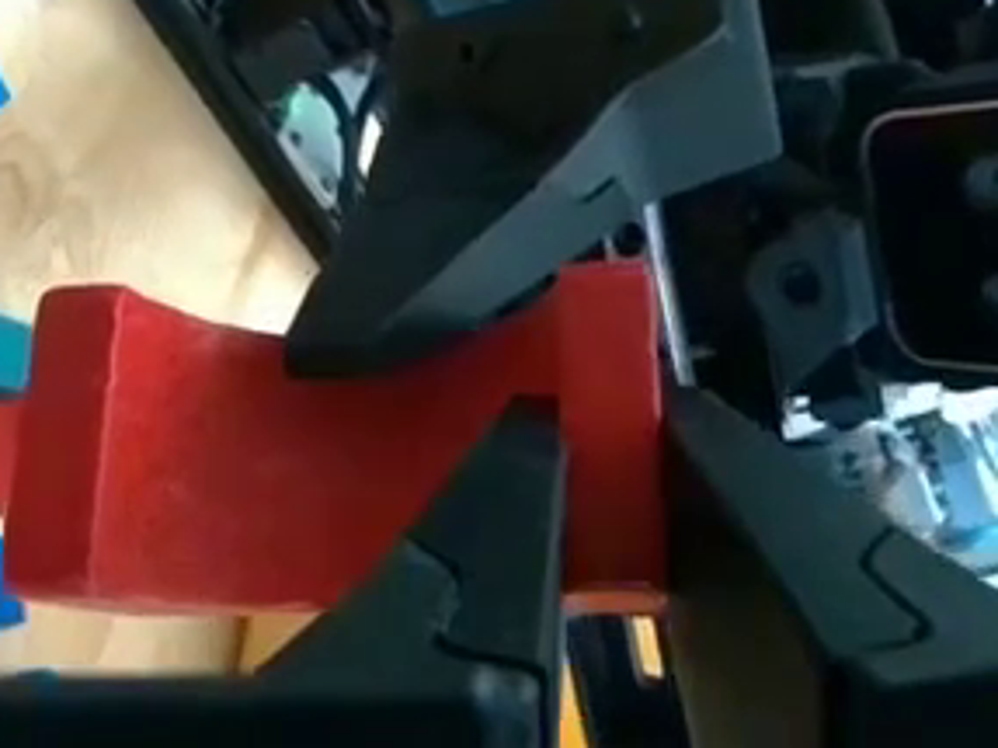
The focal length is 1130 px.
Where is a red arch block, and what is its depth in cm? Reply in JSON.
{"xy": [224, 481], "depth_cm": 11.3}
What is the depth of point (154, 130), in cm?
49.1
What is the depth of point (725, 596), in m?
0.07
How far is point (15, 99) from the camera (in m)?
0.41
